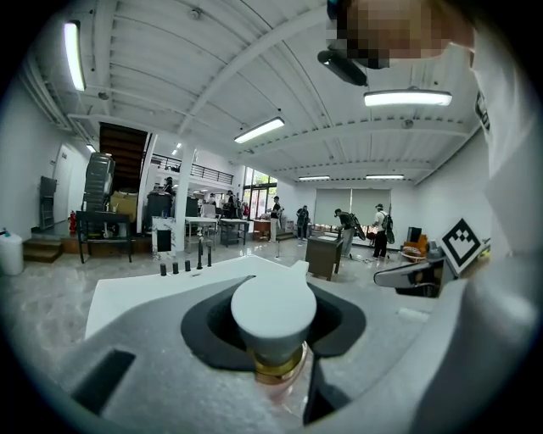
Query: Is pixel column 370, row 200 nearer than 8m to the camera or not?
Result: Yep
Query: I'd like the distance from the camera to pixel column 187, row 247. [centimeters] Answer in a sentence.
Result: Measured from the camera, pixel column 187, row 247 is 279cm away.
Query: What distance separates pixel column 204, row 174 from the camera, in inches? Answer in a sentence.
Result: Pixel column 204, row 174 sits 198in from the camera.
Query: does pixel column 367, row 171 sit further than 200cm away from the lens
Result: Yep
